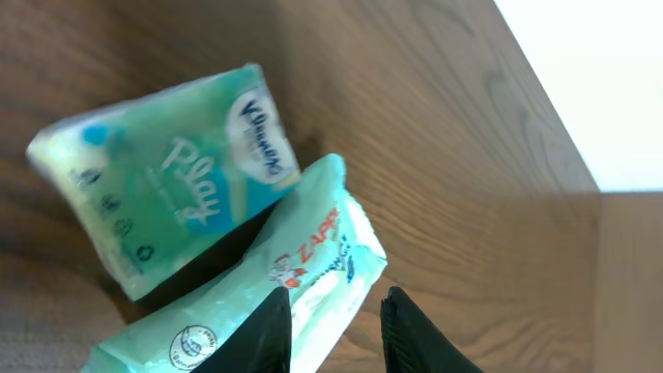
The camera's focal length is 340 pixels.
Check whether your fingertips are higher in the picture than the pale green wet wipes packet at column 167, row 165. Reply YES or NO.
NO.
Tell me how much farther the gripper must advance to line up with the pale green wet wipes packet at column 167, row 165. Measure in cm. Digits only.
2.2
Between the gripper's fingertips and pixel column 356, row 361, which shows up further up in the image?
The gripper's fingertips.
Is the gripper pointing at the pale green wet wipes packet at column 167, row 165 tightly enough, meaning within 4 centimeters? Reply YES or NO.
NO.
